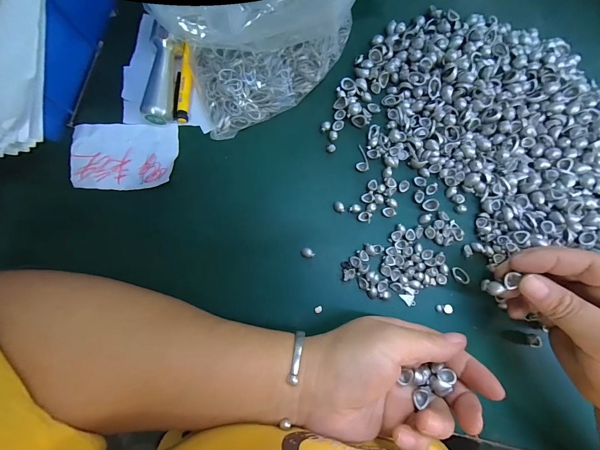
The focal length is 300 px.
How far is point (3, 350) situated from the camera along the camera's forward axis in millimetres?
142

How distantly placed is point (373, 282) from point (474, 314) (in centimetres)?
8.8

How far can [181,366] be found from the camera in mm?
161

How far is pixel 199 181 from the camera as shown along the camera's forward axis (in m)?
0.234

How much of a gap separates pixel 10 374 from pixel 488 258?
1.015 ft

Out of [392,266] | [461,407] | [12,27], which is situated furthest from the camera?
[392,266]

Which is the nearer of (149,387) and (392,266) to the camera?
(149,387)

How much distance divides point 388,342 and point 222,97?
0.208 metres

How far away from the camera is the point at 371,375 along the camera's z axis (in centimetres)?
16.8

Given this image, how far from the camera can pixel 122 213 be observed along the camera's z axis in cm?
23.1

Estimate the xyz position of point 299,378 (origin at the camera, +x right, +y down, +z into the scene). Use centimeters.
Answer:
(0.0, 8.9, 17.4)

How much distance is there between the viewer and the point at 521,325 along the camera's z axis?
0.244 m

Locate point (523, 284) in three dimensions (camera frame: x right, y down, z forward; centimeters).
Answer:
(14.6, 3.9, 19.6)

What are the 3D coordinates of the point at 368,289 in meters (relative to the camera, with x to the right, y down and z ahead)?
(0.054, 0.051, 0.235)

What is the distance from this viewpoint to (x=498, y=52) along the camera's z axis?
0.832 ft

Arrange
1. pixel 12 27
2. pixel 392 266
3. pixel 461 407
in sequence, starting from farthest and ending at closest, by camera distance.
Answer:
pixel 392 266 → pixel 461 407 → pixel 12 27

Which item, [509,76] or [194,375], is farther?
[509,76]

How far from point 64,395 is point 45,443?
0.027 meters

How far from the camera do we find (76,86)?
8.81 inches

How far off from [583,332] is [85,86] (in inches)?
14.88

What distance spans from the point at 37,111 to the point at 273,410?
0.200m

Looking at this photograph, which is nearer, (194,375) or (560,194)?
(194,375)

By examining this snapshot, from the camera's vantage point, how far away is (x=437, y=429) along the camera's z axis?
171 mm
